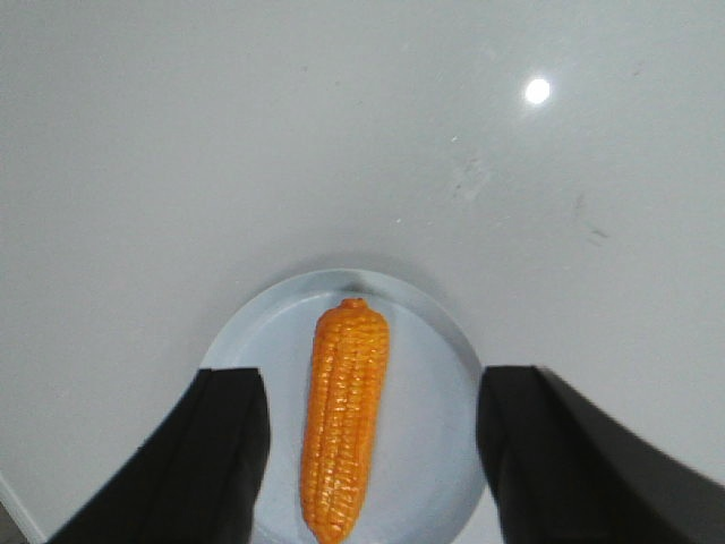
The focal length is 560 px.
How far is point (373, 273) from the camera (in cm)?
35.7
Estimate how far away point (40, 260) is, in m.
0.381
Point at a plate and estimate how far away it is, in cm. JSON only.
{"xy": [426, 475], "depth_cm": 33.6}
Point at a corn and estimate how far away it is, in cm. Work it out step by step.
Location: (351, 346)
Edge pixels: (307, 418), (376, 425)
Span in pixels = sqrt((376 - 307)**2 + (425 - 418)**2) = 69 px
Actual span ~ 3.9 cm
Depth = focal length * actual span / span in pixels = 560 * 3.9 / 69 = 31.7 cm
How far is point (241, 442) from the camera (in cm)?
8.9
